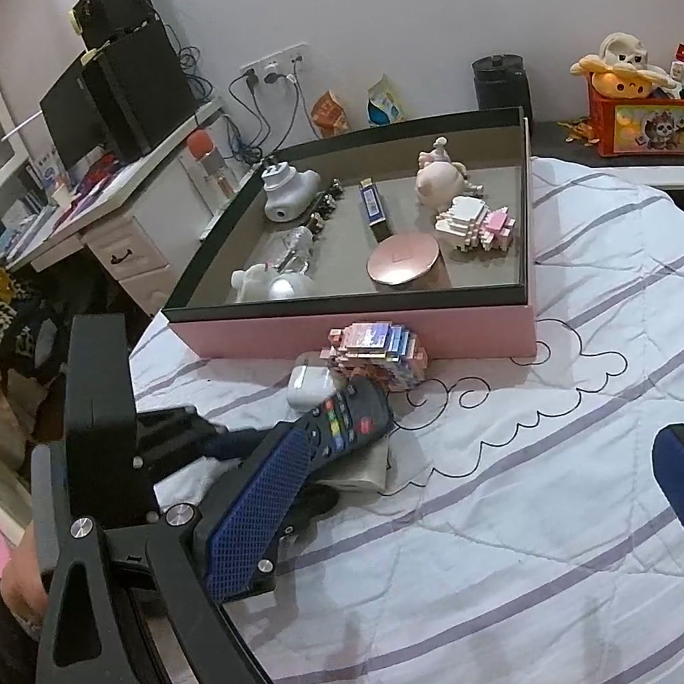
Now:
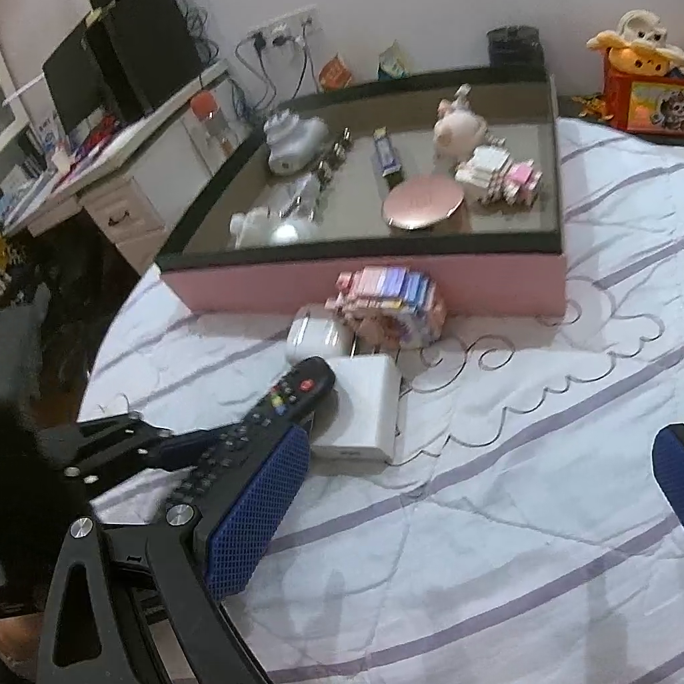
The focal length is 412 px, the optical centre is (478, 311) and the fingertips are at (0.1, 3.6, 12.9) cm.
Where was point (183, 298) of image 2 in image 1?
[191, 345]
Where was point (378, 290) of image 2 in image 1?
[365, 343]
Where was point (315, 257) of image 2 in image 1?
[309, 311]
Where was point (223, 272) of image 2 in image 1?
[227, 323]
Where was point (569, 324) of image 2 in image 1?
[540, 364]
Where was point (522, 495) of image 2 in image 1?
[498, 518]
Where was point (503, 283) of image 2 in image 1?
[476, 330]
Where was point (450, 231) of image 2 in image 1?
[428, 285]
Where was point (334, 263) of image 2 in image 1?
[326, 316]
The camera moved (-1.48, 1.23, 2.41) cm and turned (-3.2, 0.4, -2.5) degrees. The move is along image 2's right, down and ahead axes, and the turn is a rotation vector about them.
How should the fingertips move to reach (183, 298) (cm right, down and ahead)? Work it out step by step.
In image 1: (191, 345)
Lens distortion: too large to triangulate
Estimated depth ≈ 25.6 cm
Right of the camera ≈ -22.5 cm
Down from the camera ≈ -1.0 cm
Offset = (right, down, depth) − fingertips = (-22.5, -1.0, 25.6) − (0.1, 3.6, 12.9) = (-22.6, -4.6, 12.7) cm
Between the fingers? no
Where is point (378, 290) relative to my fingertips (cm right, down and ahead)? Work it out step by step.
In image 1: (365, 343)
Lens distortion: too large to triangulate
Estimated depth ≈ 19.2 cm
Right of the camera = (x − centre x) × depth ÷ focal length = (378 − 478) × 19.2 ÷ 412 = -4.7 cm
Down from the camera = (y − centre y) × depth ÷ focal length = (290 − 311) × 19.2 ÷ 412 = -1.0 cm
Offset = (right, down, depth) − fingertips = (-4.7, -1.0, 19.2) − (0.1, 3.6, 12.9) = (-4.8, -4.6, 6.3) cm
Between the fingers? no
